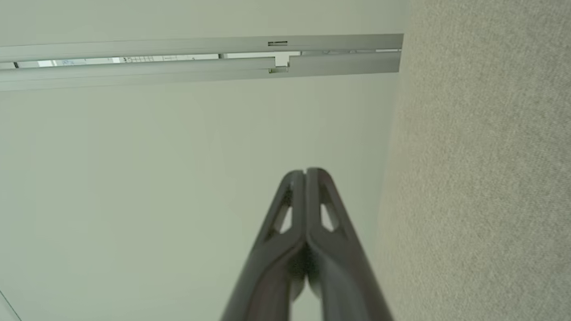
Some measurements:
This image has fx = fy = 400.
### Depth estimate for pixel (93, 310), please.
44.2 inches

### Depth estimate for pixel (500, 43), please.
8.2 inches

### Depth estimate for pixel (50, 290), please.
42.1 inches

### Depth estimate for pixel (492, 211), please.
8.8 inches

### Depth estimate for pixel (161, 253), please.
39.3 inches

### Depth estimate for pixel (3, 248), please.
38.4 inches

